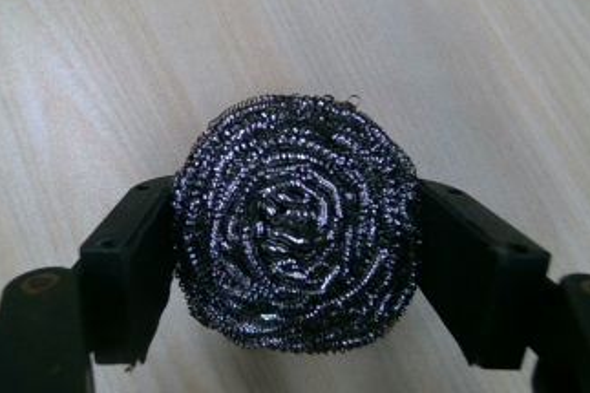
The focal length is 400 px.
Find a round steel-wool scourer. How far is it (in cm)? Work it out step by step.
Pixel: (298, 236)
Edge pixels: (295, 95), (295, 351)
Span in pixels = 351 − 95 = 256 px
Actual span ≈ 4.8 cm
Depth = focal length × actual span ÷ span in pixels = 400 × 4.8 ÷ 256 = 7.5 cm
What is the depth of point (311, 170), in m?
0.07
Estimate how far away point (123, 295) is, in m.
0.06
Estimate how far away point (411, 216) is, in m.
0.07
